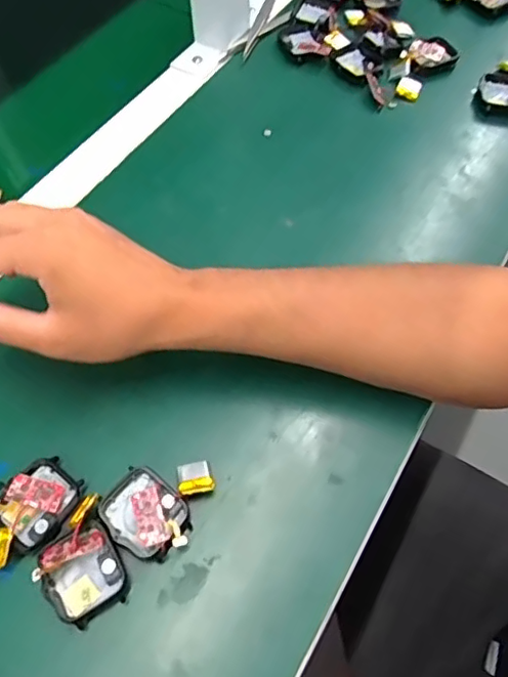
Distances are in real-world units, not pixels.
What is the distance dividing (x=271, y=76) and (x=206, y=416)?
0.315 meters

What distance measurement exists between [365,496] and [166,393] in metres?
0.135

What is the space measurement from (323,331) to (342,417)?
0.064m

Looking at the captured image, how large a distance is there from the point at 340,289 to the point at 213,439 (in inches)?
4.65

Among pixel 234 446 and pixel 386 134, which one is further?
pixel 386 134

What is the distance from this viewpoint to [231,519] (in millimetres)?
332

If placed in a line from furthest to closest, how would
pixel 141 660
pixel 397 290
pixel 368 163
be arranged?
pixel 368 163 > pixel 397 290 > pixel 141 660

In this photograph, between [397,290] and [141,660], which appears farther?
[397,290]

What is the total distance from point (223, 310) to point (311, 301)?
0.050 m

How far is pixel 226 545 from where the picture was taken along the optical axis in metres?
0.326

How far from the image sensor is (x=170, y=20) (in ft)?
1.963

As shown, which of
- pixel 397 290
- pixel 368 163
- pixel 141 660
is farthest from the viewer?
pixel 368 163

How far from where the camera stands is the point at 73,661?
0.968 ft

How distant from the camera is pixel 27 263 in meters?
0.298

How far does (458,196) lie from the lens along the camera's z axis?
0.442 meters

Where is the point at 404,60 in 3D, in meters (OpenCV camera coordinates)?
(0.133, -0.245, 0.499)

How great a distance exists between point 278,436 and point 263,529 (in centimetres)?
5.4

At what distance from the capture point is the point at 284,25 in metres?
0.534

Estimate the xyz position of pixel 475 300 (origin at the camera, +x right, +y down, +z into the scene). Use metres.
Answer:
(0.124, -0.021, 0.322)

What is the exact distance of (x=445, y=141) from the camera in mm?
472

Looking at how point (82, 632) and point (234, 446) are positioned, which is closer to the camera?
point (82, 632)

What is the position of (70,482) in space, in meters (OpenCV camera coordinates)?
(-0.104, 0.081, 0.336)

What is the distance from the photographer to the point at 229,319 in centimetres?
32.5
